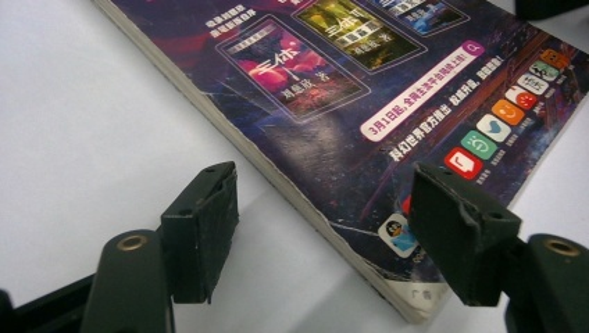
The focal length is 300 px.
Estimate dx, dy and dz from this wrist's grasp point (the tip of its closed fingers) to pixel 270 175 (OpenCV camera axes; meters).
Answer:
(-0.019, -0.004, 0.002)

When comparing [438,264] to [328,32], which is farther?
[328,32]

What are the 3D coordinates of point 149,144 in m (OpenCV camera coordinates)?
(-0.058, -0.009, 0.121)

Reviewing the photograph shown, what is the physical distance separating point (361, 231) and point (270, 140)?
0.155 ft

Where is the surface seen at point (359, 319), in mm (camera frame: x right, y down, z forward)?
(21, 49, 96)

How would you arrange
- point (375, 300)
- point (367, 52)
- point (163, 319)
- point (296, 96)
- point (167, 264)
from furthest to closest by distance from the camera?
point (367, 52), point (296, 96), point (375, 300), point (167, 264), point (163, 319)

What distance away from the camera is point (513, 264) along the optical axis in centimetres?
6.2

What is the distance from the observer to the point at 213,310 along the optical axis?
3.68 inches

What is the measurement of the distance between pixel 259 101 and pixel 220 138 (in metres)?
0.022

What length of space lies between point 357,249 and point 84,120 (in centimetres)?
11.9

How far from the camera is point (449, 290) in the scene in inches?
4.06

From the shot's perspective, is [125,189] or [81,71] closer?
[125,189]

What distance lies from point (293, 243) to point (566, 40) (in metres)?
0.218

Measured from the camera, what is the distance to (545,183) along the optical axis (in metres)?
0.131

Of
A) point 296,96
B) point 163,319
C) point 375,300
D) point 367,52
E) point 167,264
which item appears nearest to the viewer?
point 163,319

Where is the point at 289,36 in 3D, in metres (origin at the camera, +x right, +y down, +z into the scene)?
(-0.003, -0.065, 0.151)

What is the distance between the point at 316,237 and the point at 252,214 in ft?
0.081

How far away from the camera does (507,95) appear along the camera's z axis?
145mm

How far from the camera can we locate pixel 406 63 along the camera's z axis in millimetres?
150

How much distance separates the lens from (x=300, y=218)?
0.112m

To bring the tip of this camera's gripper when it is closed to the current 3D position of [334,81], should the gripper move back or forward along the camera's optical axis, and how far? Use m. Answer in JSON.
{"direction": "forward", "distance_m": 0.025}

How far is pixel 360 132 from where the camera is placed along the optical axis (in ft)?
0.408

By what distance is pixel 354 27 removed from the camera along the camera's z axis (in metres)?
0.161

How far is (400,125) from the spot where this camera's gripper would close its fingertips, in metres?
0.046

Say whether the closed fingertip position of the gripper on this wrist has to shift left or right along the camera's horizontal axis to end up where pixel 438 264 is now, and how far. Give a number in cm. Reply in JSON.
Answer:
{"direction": "right", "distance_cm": 2.8}

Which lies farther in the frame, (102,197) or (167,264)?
(102,197)
